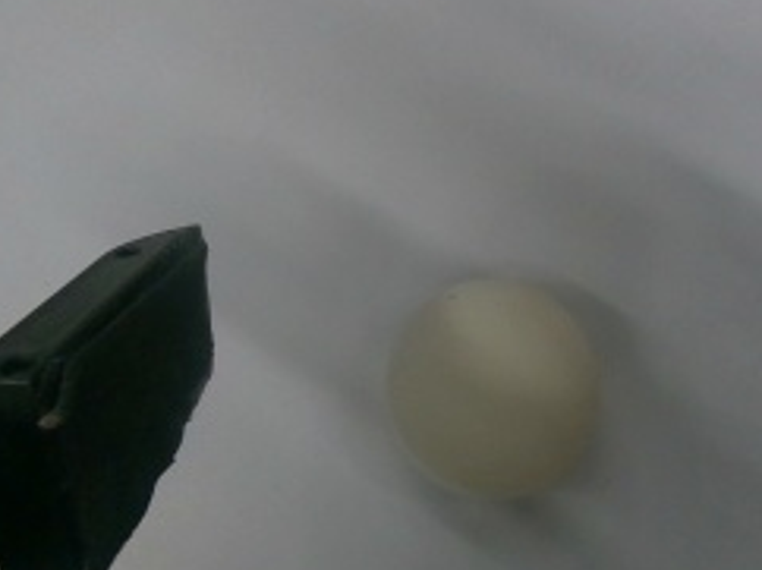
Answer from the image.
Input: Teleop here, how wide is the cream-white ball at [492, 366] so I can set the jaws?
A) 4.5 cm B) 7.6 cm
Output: A) 4.5 cm
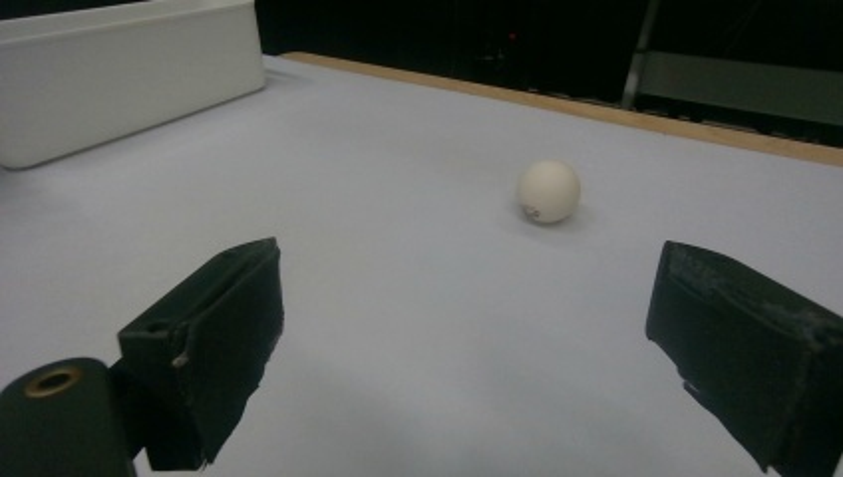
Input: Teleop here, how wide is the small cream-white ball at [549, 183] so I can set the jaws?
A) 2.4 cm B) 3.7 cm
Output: B) 3.7 cm
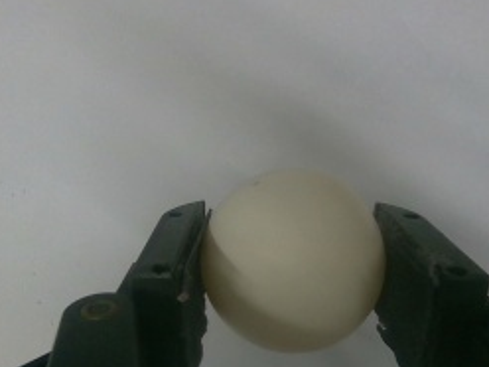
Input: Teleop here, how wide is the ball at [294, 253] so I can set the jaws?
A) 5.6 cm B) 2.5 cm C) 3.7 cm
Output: C) 3.7 cm
